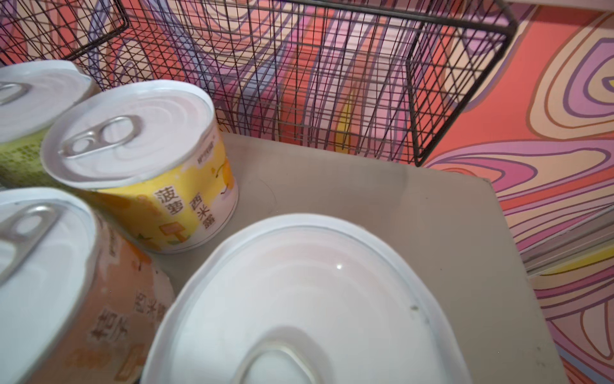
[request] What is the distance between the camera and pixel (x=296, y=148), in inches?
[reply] 7.4 inches
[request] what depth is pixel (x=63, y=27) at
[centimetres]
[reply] 35.1 centimetres
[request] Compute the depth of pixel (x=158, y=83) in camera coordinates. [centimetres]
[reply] 12.6 centimetres
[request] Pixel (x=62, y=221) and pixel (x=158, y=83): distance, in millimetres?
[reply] 85 millimetres
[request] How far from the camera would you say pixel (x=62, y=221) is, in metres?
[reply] 0.076 metres
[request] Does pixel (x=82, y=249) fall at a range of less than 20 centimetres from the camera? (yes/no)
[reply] yes
